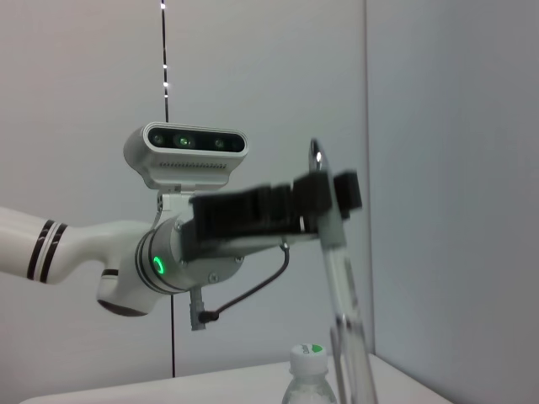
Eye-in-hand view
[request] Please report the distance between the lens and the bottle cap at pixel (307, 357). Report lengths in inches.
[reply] The camera sees the bottle cap at pixel (307, 357) at a depth of 16.7 inches.
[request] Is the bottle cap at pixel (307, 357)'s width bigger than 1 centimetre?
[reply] Yep.
